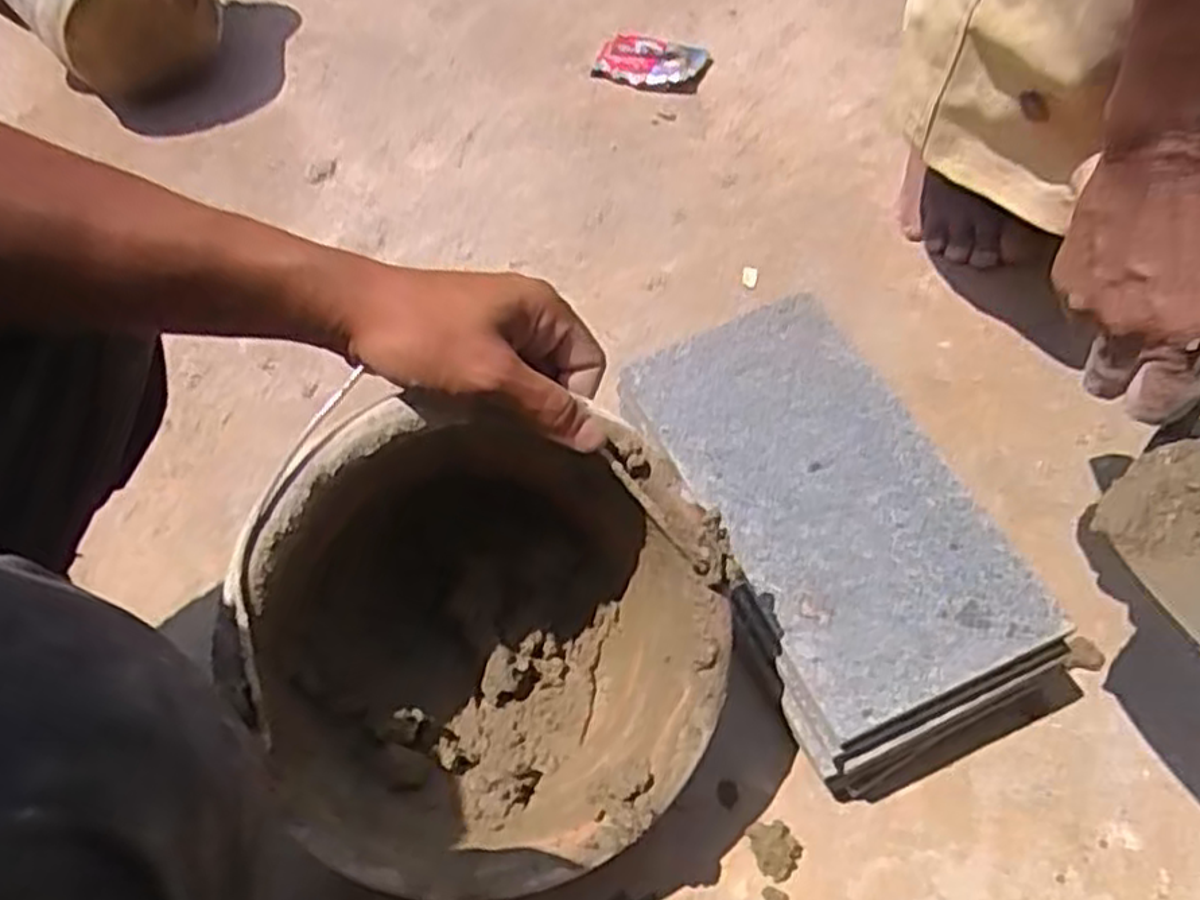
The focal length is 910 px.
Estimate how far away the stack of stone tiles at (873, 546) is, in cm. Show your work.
Endpoints: (698, 332), (958, 734)
Physical size ≈ 32.4 cm
Size in pixels = √((958 − 698)² + (734 − 332)²) = 479 px
Depth = focal length × physical size ÷ size in pixels = 910 × 32.4 ÷ 479 = 61.6 cm
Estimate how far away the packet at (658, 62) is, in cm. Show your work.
Endpoints: (597, 53), (705, 74)
Physical size ≈ 11.7 cm
Size in pixels = √((705 − 597)² + (74 − 53)²) = 110 px
Depth = focal length × physical size ÷ size in pixels = 910 × 11.7 ÷ 110 = 96.8 cm
